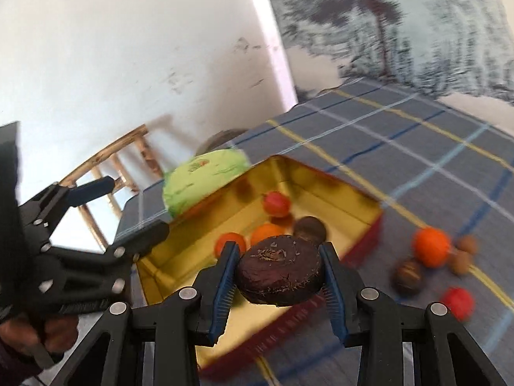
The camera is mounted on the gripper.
Tell me if the red fruit at (x=277, y=204) would slide into a 5 cm opening without touching the sides.
a. Yes
b. No
=> a
The dark brown fruit at (x=279, y=271) width? A rough figure will do.
=> 4 cm
Do you think the dark round fruit at (x=407, y=278) or the dark brown fruit at (x=279, y=271) is closer to the camera?
a. the dark round fruit
b. the dark brown fruit
=> b
How far does the camera sit from the red fruit at (x=277, y=204)?
a. 15 cm
b. 29 cm
=> b
